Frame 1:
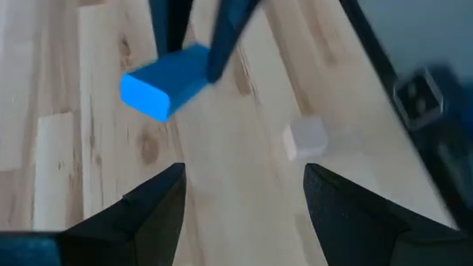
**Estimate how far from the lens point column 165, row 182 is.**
0.086 m

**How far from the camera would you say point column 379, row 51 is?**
0.322 m

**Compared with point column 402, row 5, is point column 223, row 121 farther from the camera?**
no

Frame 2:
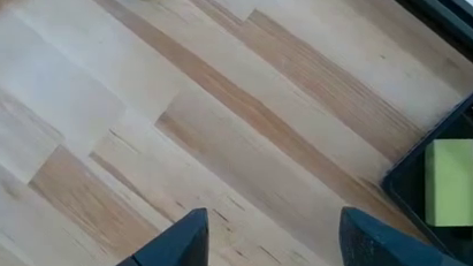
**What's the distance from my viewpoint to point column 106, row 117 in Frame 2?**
0.273 m

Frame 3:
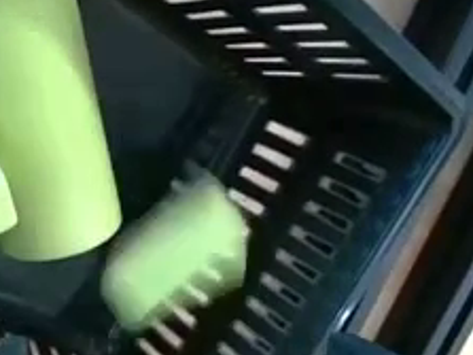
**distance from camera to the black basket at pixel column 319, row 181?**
0.178 m

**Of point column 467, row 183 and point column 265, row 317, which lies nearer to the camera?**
point column 265, row 317

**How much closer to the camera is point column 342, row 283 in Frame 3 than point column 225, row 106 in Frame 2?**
0.109 m

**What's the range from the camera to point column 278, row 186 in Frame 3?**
0.185 m

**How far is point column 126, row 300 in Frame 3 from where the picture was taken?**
0.178 m

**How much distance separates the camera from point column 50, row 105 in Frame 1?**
0.289 m

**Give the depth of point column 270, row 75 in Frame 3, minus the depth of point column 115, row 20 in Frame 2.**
-0.098 m

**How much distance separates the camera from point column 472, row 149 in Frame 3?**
0.249 m

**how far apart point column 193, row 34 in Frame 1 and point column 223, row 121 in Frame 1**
0.116 m

